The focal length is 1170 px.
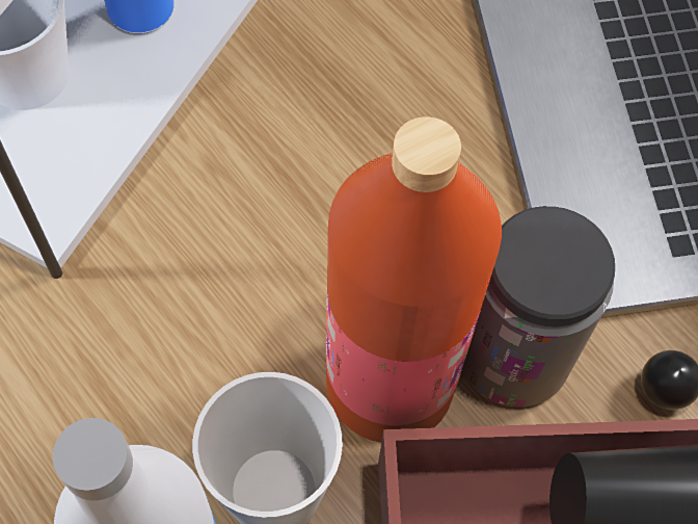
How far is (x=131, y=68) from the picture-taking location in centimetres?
89.7

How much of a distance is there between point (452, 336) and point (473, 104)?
1.048 feet

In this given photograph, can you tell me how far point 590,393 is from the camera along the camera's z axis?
0.805m

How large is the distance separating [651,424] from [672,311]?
138mm

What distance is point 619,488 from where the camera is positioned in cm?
64.6

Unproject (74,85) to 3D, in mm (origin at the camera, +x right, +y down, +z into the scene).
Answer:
(-210, -134, 889)

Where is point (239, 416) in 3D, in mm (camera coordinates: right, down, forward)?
(-67, 95, 718)

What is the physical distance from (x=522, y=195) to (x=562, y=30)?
5.83 inches

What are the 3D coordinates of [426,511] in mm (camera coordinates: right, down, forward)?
(50, 162, 764)

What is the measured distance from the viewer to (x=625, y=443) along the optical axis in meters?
0.737

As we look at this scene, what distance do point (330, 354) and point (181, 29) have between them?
0.332 metres

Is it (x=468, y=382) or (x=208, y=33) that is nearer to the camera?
(x=468, y=382)

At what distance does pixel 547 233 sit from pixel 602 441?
0.142 meters

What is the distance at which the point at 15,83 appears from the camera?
836 millimetres

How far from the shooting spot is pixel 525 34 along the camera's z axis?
36.13 inches

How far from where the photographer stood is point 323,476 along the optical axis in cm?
72.3

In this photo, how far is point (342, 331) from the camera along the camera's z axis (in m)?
0.654

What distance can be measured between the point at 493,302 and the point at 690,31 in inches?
14.19

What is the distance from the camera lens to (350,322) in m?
0.630
